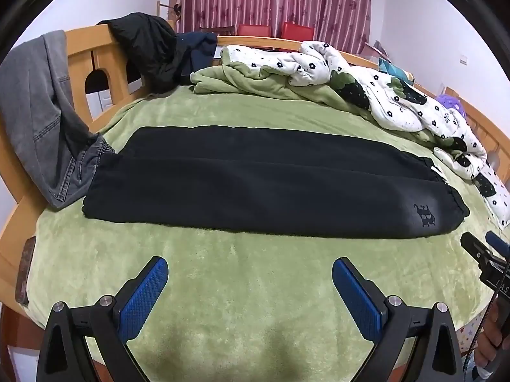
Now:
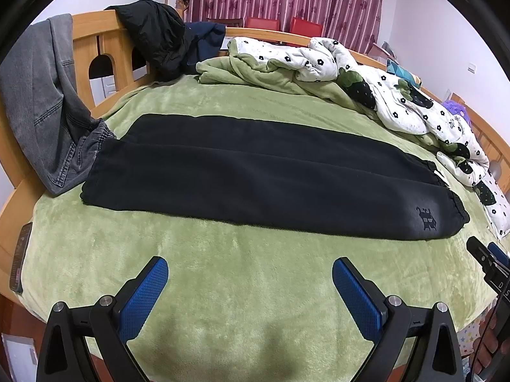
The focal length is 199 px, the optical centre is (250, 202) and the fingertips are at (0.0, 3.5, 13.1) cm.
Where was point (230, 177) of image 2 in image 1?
[225, 186]
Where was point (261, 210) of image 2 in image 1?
[257, 216]
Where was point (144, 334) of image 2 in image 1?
[147, 341]
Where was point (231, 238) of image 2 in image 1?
[229, 246]
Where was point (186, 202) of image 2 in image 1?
[184, 213]
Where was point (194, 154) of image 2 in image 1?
[189, 165]
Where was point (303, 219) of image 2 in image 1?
[299, 223]
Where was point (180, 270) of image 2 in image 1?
[180, 279]
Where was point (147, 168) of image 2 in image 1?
[145, 180]
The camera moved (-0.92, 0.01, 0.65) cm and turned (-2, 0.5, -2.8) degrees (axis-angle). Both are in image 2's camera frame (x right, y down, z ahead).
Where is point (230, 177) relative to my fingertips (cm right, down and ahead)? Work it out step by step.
Same point in image 1: (225, 186)
Lens distortion: small
Corrected for the turn = (225, 186) rotated by (2, -0.5, 2.8) degrees = (224, 178)
Shift in x = 224 − 230 = -6 px, too small to triangulate
Estimated depth ≈ 30.7 cm
Right of the camera = (x − centre x) × depth ÷ focal length = (230 − 250) × 30.7 ÷ 199 = -3.1 cm
Down from the camera = (y − centre y) × depth ÷ focal length = (177 − 202) × 30.7 ÷ 199 = -3.9 cm
From the fingertips = (right, down, depth) − fingertips = (-3.1, -3.9, 30.7) − (0.0, 3.5, 13.1) = (-3.1, -7.4, 17.6) cm
Between the fingers? no
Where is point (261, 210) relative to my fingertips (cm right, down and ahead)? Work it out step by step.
Same point in image 1: (257, 216)
Lens distortion: small
Corrected for the turn = (257, 216) rotated by (2, -0.5, 2.8) degrees = (255, 209)
Shift in x = 255 − 261 = -6 px, too small to triangulate
Estimated depth ≈ 28.1 cm
Right of the camera = (x − centre x) × depth ÷ focal length = (261 − 250) × 28.1 ÷ 199 = 1.6 cm
Down from the camera = (y − centre y) × depth ÷ focal length = (210 − 202) × 28.1 ÷ 199 = 1.1 cm
From the fingertips = (right, down, depth) − fingertips = (1.6, 1.1, 28.1) − (0.0, 3.5, 13.1) = (1.6, -2.4, 15.0) cm
Between the fingers? no
